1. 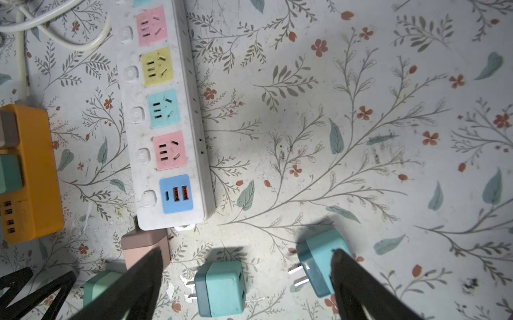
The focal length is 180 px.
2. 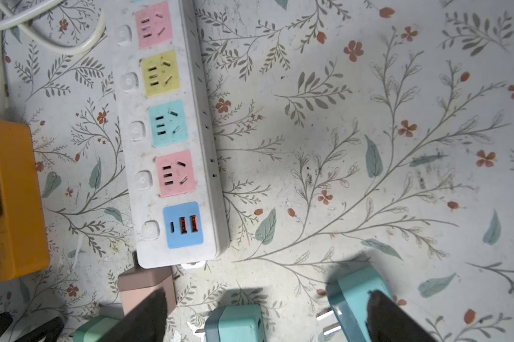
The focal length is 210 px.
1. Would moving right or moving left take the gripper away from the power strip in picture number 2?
right
